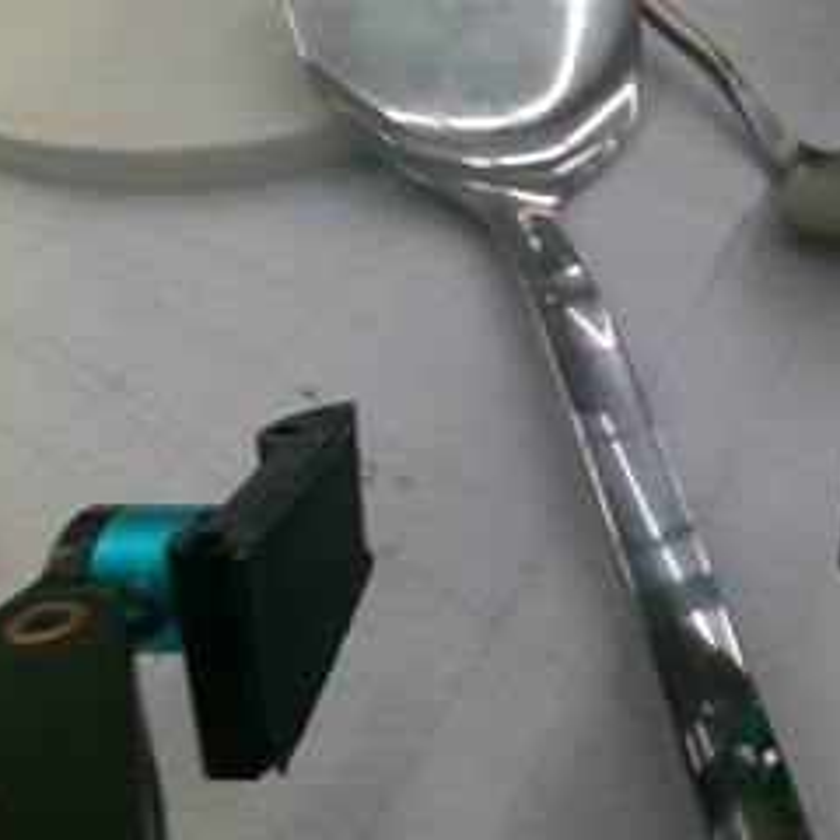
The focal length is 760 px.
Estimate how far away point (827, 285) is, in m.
0.181
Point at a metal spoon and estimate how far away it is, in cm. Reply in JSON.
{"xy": [484, 85], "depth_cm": 19.1}
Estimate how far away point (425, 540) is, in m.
0.145
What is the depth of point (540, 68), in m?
0.195
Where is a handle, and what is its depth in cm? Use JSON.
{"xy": [736, 761], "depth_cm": 12.3}
